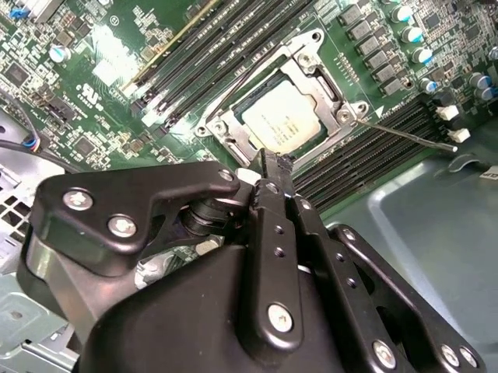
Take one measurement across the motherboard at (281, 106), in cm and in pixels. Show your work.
Physical size ≈ 31.4 cm
Endpoints: (23, 106), (489, 106)
Size in pixels = 489 − 23 = 466 px
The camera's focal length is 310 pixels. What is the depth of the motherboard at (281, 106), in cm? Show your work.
Distance from the camera = focal length × physical size / size in pixels = 310 × 31.4 / 466 = 20.9 cm
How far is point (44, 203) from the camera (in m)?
0.066
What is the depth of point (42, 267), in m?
0.071
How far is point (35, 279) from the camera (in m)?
0.075
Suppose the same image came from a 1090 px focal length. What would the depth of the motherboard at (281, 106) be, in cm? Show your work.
Distance from the camera = focal length × physical size / size in pixels = 1090 × 31.4 / 466 = 73.4 cm
